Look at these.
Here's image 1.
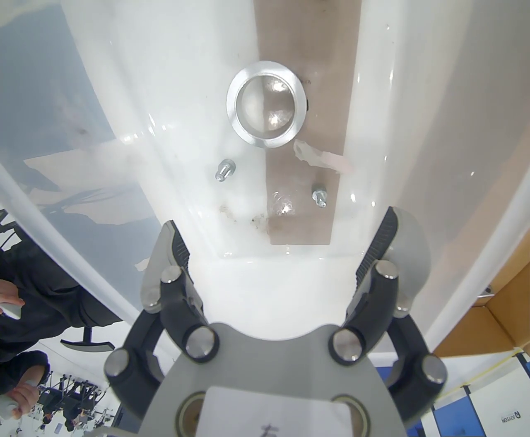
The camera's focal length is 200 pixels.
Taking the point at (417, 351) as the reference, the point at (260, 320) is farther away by 24.8 cm.
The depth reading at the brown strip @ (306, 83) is 12.5 cm.
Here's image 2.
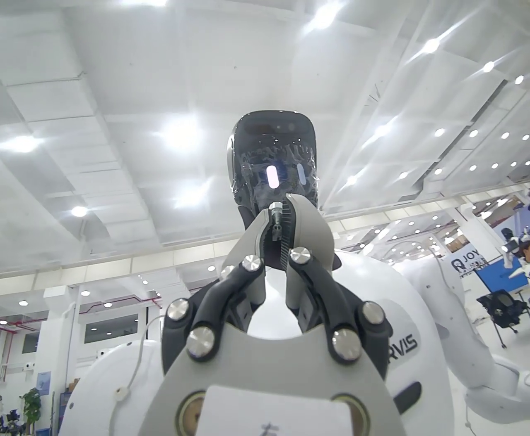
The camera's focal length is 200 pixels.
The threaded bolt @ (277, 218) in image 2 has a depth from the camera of 12.5 cm.
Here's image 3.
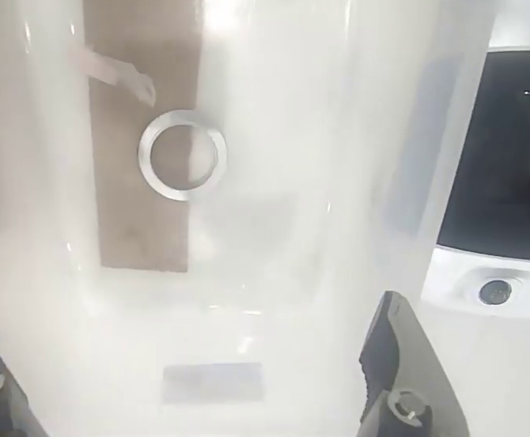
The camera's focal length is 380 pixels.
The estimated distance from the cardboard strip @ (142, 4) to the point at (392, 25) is 12.5 cm.
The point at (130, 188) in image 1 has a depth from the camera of 16.9 cm.
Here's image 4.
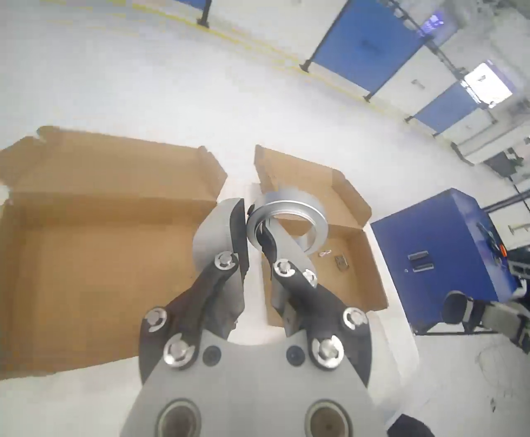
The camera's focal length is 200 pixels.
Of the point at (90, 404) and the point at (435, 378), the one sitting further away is the point at (435, 378).
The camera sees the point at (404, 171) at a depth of 291.4 cm.
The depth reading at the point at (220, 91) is 184.5 cm.
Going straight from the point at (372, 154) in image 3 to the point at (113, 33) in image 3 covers 15.5 cm.
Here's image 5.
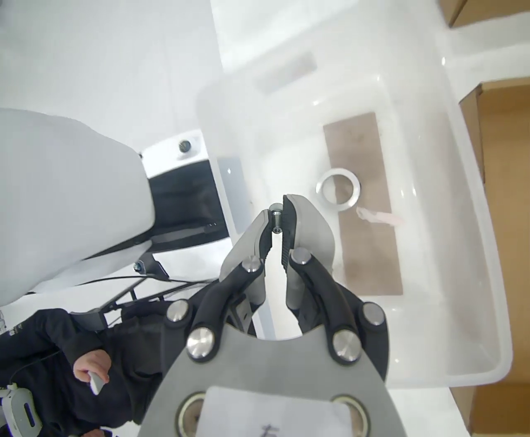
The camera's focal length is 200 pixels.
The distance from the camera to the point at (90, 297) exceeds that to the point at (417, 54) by 120.4 cm.
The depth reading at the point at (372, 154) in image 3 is 23.6 cm.
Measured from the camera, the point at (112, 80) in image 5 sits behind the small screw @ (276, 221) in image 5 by 128.0 cm.
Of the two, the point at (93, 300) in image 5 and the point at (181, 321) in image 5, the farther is the point at (93, 300) in image 5.
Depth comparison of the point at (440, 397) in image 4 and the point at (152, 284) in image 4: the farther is the point at (440, 397) in image 4.
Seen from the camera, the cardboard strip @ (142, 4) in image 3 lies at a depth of 19.6 cm.
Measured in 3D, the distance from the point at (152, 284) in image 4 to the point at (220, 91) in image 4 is 200.6 cm.
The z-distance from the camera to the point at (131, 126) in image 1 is 14.2 cm.
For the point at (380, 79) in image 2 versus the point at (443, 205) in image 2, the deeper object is the point at (443, 205) in image 2.
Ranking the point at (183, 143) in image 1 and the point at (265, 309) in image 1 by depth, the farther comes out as the point at (265, 309) in image 1.
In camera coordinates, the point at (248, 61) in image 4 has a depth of 234.0 cm.
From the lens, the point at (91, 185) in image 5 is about 21.6 cm away.
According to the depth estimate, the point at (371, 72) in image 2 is 334.9 cm from the camera.
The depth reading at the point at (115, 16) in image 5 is 139.4 cm.
